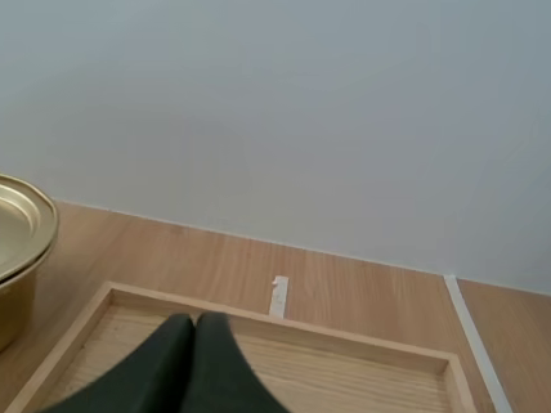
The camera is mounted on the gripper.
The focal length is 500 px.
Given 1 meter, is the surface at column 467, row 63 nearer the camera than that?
Yes.
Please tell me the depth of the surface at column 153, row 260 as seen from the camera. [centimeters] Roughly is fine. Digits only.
44
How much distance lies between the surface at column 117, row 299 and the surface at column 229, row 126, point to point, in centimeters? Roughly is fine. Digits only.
19
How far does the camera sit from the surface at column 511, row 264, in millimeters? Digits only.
493
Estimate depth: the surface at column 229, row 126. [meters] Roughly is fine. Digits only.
0.46
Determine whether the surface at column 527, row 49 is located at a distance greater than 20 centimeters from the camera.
Yes.
